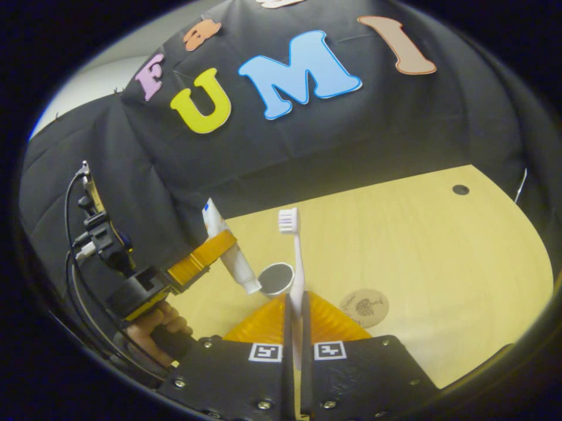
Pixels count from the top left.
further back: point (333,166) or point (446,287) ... Point (333,166)
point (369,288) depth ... 0.301 metres
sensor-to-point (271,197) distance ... 0.820 metres
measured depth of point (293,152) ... 0.654 metres
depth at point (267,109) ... 0.583 metres
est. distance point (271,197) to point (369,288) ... 0.605 metres
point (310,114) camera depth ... 0.532 metres
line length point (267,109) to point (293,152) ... 0.208 metres
